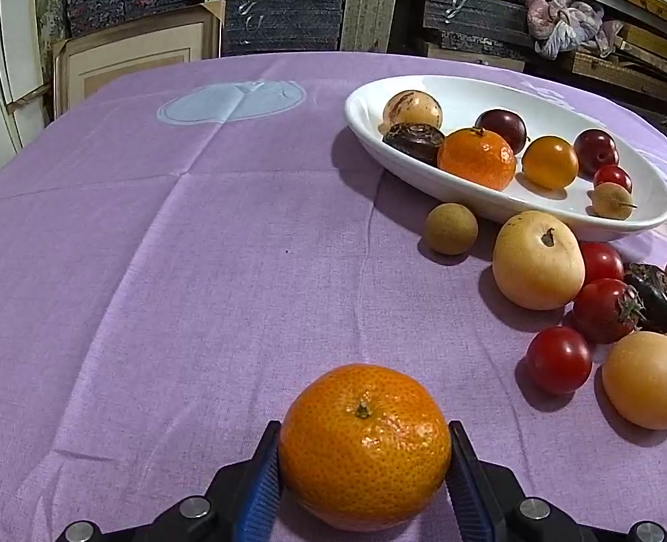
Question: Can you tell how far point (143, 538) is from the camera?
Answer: About 6.4 centimetres.

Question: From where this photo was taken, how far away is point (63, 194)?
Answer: Depth: 26.4 centimetres.

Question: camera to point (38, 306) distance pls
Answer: Point (38, 306) sits about 17.5 centimetres away.

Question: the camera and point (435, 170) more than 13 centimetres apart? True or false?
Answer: True

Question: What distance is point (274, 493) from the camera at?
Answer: Its depth is about 9.4 centimetres.

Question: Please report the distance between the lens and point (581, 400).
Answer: Depth: 13.7 centimetres.

